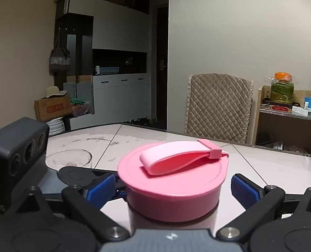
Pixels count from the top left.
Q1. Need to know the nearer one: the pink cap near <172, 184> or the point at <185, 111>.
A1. The pink cap near <172, 184>.

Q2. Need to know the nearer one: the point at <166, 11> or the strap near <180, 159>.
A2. The strap near <180, 159>.

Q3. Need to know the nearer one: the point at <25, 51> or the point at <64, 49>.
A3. The point at <25, 51>.

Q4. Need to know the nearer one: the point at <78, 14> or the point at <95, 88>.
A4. The point at <78, 14>.

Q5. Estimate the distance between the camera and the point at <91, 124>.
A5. Around 2.39 m.

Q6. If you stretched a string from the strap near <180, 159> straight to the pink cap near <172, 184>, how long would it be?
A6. Around 0.02 m.

